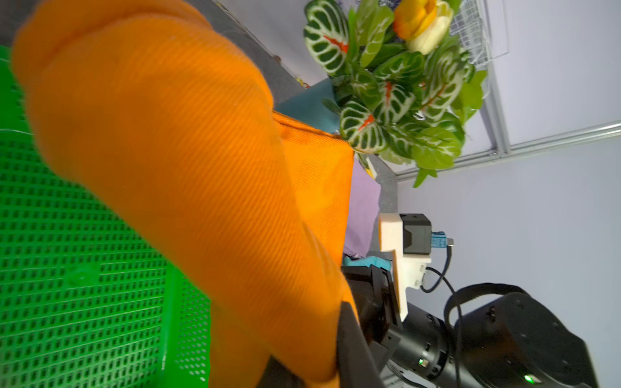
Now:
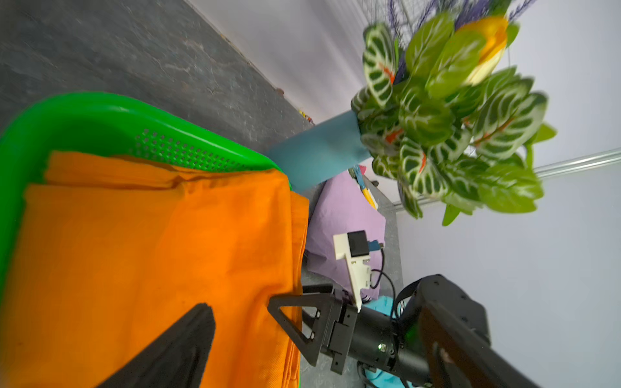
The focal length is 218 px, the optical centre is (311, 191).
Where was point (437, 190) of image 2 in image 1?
[371, 146]
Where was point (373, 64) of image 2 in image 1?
[316, 37]
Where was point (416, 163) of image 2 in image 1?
[357, 123]
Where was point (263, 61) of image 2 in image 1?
[258, 28]
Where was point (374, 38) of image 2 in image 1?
[316, 12]
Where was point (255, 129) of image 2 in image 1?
hidden
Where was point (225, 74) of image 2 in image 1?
hidden
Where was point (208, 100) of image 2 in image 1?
hidden
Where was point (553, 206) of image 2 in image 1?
[557, 178]
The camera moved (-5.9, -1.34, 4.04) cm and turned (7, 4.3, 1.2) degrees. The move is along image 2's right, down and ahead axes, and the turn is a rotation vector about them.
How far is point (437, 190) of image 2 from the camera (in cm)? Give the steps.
Same point in image 1: (371, 146)
Lens distortion: small
Without the rotation = (371, 146) rotated by (-7, -4.3, -1.2) degrees = (352, 173)
Parallax in x = 352 − 437 = -85 px
Pixels from centre = 352 − 311 = 41 px
Depth = (focal length × move right − pixels from centre × move ahead) / parallax = (218 × (-5.9) − 41 × 4.04) / (-85) = (-1286.2 − 165.64) / (-85) = -1451.84 / (-85) = 17.1 cm
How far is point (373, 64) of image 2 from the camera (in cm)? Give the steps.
Same point in image 1: (316, 37)
Lens distortion: small, but non-square pixels can throw off triangulation
Estimated depth ≈ 16.3 cm
